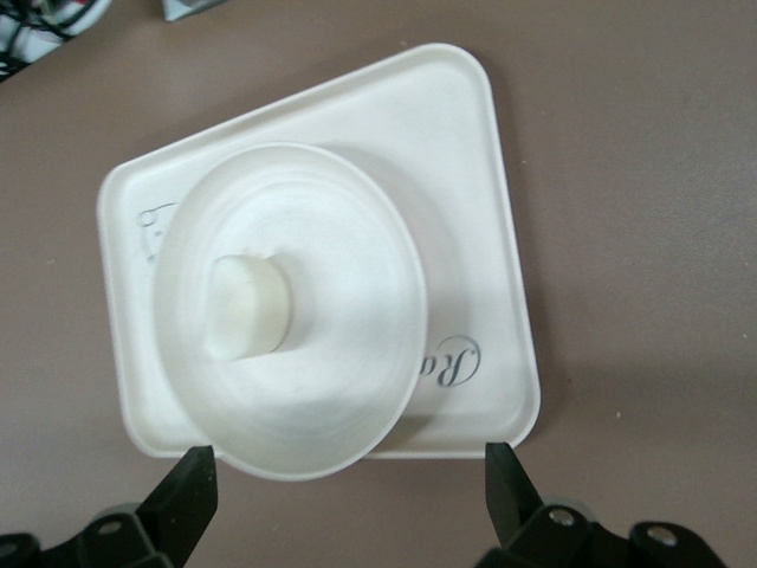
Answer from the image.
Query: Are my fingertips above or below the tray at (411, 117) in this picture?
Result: below
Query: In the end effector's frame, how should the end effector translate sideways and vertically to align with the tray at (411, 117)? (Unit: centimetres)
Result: 2.9 cm to the right and 14.3 cm up
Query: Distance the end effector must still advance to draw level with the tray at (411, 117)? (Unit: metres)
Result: 0.112 m
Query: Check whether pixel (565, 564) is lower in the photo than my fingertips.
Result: yes
